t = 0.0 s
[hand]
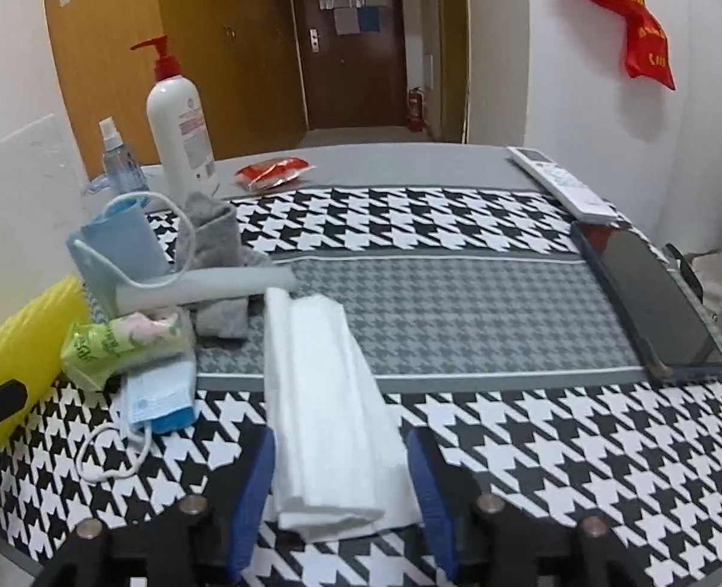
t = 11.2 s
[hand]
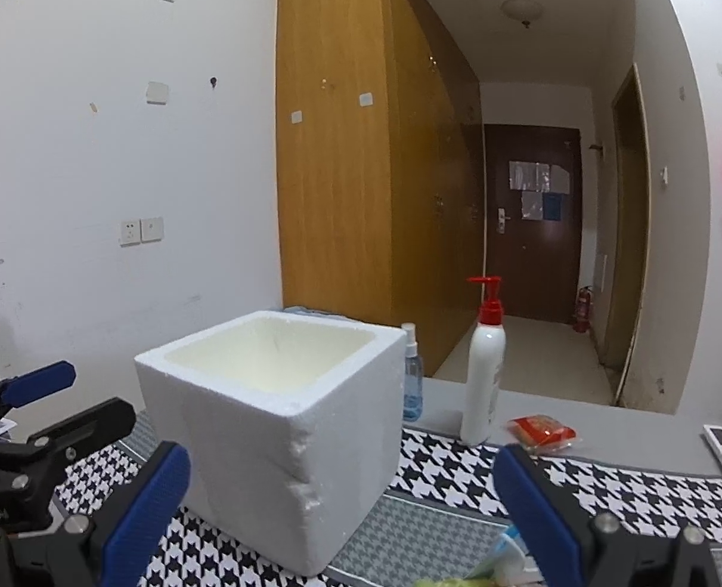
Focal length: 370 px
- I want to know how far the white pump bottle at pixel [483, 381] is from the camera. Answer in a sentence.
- Its depth is about 38.6 cm.
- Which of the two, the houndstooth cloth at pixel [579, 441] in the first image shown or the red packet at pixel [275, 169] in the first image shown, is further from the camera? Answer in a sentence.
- That's the red packet.
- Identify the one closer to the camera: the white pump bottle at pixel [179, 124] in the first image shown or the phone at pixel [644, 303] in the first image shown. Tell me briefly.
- The phone, I think.
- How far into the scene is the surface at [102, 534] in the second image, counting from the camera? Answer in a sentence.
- It's roughly 5.2 cm from the lens.
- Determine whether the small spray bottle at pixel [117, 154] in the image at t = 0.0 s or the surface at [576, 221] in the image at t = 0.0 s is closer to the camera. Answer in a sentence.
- That's the surface at [576, 221] in the image at t = 0.0 s.
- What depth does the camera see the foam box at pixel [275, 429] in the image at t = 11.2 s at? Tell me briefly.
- About 19.2 cm.
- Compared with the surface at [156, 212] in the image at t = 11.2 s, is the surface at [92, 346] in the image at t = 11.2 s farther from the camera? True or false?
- false
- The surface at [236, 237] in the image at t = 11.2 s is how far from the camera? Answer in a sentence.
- I'd say 152.3 cm.
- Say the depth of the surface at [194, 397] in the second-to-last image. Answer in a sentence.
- Its depth is about 16.0 cm.
